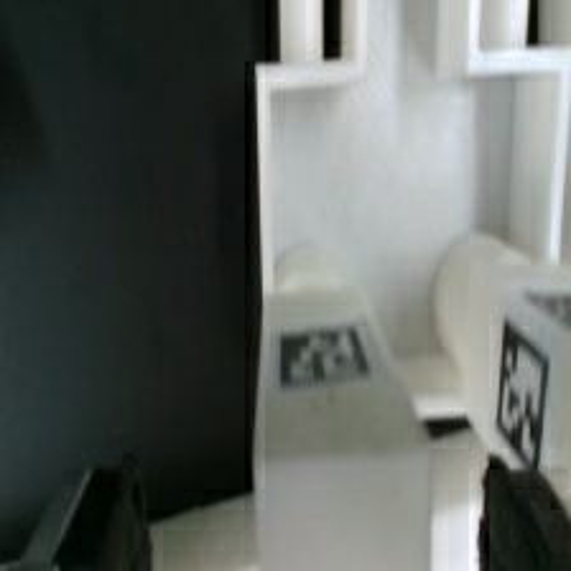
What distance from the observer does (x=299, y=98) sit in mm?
153

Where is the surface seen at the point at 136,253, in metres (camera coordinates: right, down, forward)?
(-0.061, -0.006, 0.161)

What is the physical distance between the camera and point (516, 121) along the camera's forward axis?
0.156 meters

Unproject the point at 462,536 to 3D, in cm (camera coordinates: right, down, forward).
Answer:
(6.4, 5.3, 15.0)

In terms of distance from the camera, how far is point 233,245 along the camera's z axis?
16.2 cm

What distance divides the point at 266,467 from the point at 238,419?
10.2cm

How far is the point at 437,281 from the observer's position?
0.543 feet

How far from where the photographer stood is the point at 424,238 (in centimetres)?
16.3

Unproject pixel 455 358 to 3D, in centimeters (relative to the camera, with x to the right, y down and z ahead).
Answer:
(6.6, 1.7, 16.0)

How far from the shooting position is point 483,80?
155 mm

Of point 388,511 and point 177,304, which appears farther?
point 177,304

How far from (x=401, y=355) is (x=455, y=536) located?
4.3 cm

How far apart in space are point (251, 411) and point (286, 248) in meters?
0.043

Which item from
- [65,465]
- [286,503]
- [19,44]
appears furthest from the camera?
[65,465]

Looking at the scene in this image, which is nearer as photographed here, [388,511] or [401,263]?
[388,511]

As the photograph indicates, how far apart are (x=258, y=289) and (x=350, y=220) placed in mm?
40

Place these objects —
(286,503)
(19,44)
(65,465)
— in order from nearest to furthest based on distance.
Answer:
(286,503) < (19,44) < (65,465)

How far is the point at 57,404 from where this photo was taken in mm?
169

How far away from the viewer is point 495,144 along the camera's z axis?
0.520ft

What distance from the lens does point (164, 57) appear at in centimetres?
15.1

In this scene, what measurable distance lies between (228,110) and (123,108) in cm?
3.9

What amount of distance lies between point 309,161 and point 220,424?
7.3cm

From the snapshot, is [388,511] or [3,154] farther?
[3,154]
